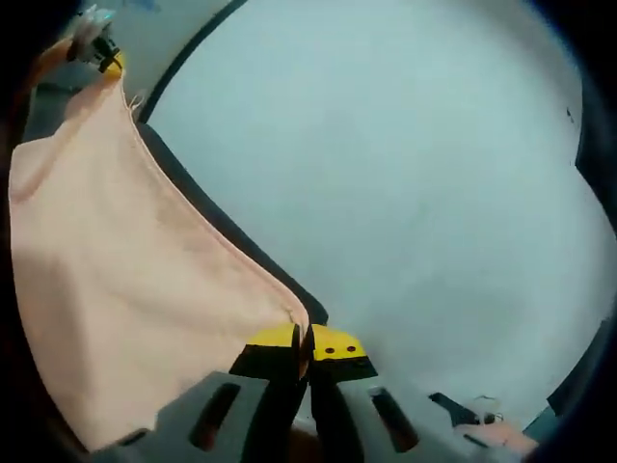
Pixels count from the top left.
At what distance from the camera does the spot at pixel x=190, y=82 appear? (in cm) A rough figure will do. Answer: Approx. 63 cm.
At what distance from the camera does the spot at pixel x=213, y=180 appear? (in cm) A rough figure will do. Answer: Approx. 66 cm.
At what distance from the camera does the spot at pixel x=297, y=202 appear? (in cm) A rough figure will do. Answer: Approx. 60 cm.
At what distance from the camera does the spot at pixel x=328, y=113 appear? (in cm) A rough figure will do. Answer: Approx. 53 cm.
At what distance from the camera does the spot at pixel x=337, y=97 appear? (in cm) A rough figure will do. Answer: Approx. 52 cm.
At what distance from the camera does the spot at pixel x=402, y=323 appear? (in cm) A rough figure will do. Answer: Approx. 57 cm.
